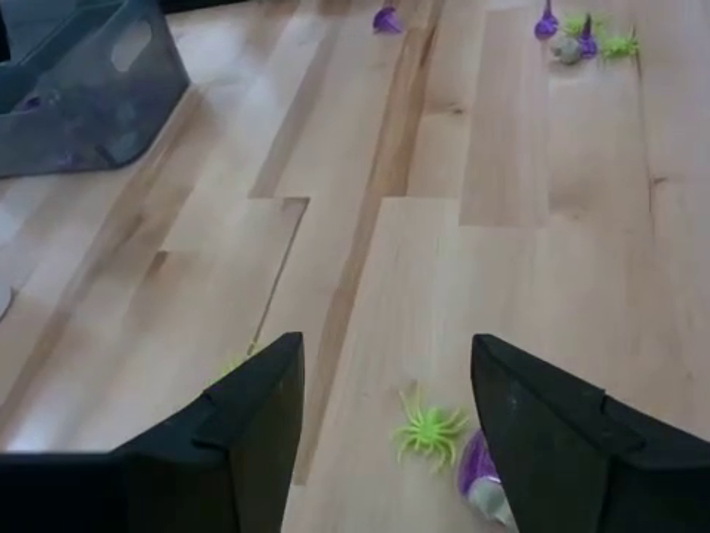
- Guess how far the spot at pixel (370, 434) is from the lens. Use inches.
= 7.4
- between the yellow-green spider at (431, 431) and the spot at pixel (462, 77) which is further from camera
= spot at pixel (462, 77)
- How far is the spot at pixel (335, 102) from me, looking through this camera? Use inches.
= 13.2
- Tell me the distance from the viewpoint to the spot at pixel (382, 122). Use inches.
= 12.2
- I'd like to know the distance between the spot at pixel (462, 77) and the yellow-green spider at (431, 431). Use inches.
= 9.3
